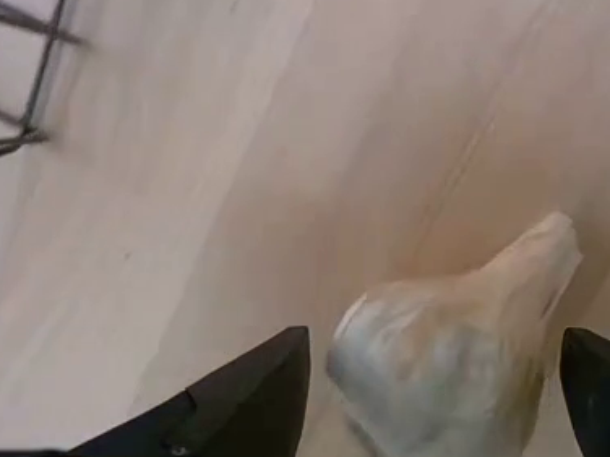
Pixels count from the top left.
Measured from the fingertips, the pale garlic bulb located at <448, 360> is 1.0 centimeters away.
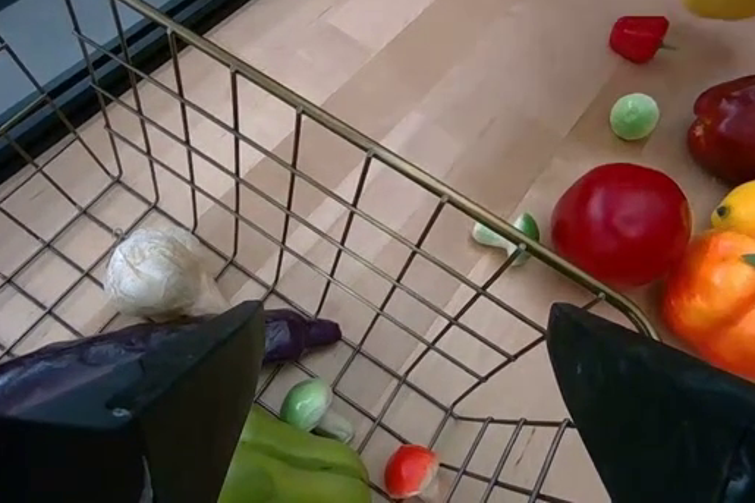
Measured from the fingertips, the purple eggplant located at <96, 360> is 15.7 centimeters away.
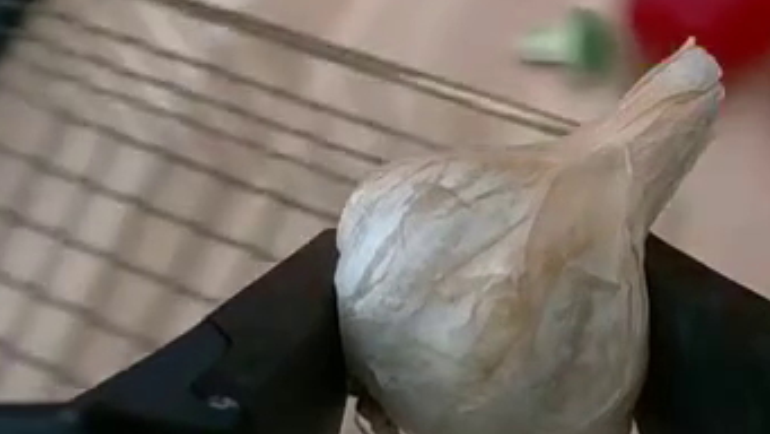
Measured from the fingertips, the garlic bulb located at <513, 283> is 2.6 centimeters away.
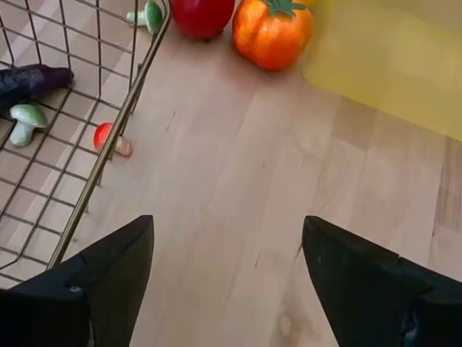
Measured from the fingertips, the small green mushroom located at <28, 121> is 22.7 centimeters away.
